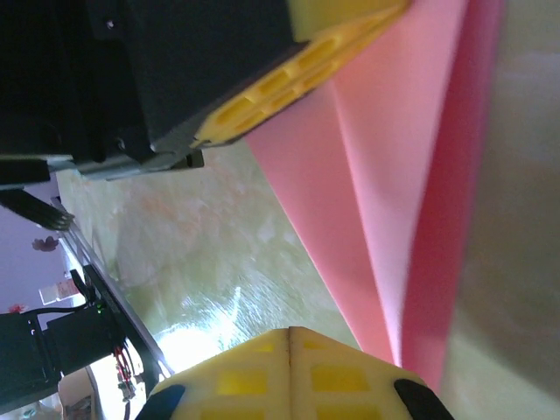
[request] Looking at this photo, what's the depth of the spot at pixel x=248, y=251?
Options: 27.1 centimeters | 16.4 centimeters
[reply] 16.4 centimeters
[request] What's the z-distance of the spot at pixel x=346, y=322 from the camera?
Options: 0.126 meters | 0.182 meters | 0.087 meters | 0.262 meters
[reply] 0.126 meters
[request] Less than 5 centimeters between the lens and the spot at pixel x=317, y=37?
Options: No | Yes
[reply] No
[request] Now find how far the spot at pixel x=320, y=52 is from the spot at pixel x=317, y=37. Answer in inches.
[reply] 0.5 inches
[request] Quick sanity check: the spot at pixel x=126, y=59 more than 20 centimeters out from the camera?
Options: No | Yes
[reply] No
